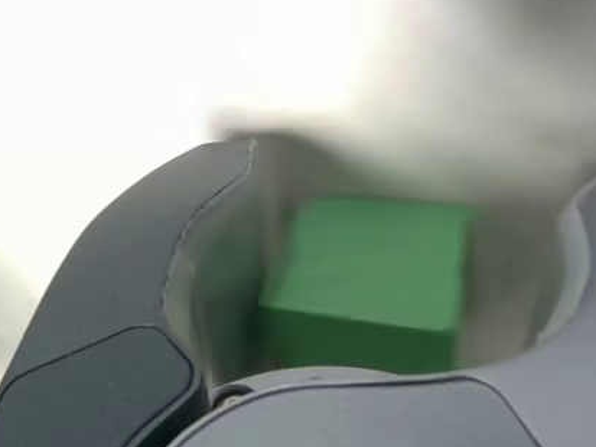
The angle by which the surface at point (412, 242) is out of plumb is 6 deg.
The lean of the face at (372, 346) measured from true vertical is 88 deg.
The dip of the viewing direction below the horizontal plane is 50 deg.
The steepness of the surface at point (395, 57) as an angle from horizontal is 0 deg.
